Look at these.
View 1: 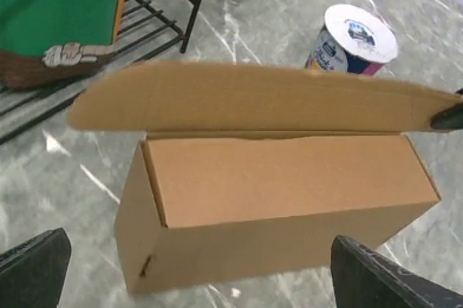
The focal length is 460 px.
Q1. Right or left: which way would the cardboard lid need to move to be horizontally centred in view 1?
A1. right

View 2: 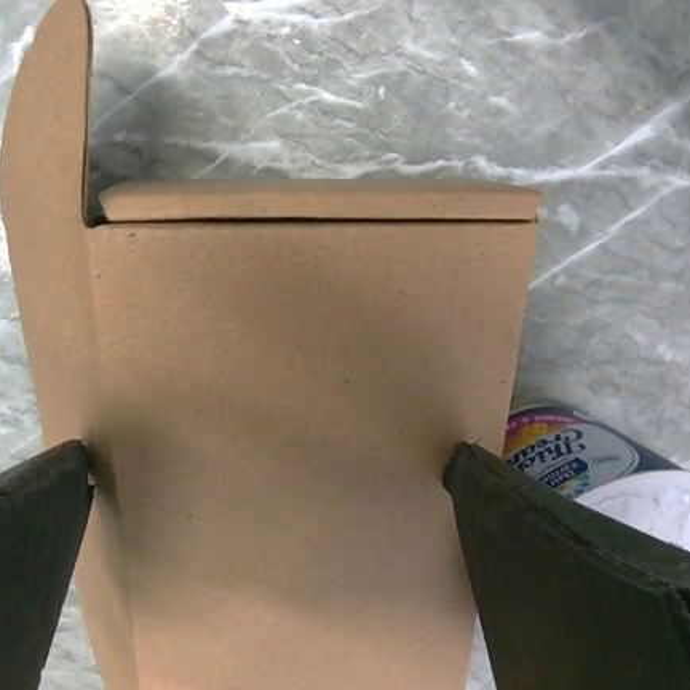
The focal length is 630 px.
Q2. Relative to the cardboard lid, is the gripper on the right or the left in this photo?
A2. right

